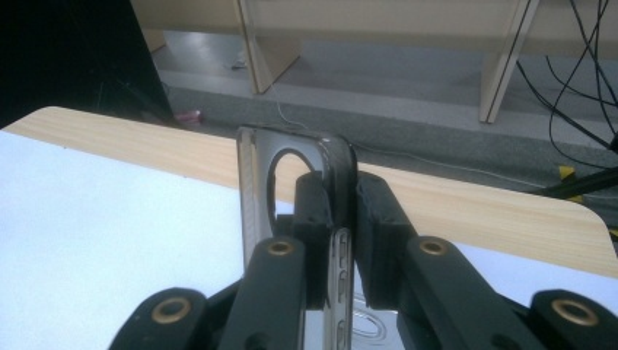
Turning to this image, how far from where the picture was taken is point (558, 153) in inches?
50.32

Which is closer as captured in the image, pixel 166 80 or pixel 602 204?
pixel 602 204

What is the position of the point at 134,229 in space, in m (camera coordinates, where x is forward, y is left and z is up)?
(0.301, 0.166, -0.052)

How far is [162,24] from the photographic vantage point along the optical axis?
1.709m

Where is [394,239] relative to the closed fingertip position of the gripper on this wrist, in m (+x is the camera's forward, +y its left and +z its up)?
(-0.038, -0.011, -0.009)

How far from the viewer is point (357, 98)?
5.567 feet

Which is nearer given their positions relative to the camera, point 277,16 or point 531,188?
point 531,188

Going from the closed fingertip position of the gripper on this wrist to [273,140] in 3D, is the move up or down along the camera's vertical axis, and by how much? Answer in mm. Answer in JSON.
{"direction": "up", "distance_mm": 23}

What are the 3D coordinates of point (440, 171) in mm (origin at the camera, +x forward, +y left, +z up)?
(1333, -557, 16)

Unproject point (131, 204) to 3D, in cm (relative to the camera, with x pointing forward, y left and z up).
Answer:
(32.7, 18.3, -3.1)

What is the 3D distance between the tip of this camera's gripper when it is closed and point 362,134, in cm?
146.3

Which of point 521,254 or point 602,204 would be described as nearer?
point 521,254

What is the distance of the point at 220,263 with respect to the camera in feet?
0.869

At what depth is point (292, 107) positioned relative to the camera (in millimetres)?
1673

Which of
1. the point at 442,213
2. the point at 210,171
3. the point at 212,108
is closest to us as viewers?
the point at 442,213

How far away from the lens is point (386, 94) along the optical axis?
171.0 centimetres

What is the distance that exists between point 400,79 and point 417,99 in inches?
9.27

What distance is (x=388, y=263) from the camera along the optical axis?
0.076 meters

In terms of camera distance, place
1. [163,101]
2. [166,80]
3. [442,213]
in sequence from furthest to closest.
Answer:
[166,80] → [163,101] → [442,213]

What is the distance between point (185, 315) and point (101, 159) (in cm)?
41.2

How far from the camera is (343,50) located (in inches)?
85.01

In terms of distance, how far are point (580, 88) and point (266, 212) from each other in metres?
2.009

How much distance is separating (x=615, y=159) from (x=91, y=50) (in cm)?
214.8

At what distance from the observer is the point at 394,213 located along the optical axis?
0.079 meters

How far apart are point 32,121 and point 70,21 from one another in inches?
40.51

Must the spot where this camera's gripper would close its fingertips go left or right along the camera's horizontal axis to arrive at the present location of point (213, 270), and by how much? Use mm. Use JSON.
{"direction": "left", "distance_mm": 87}

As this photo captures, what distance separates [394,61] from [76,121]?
6.088 ft
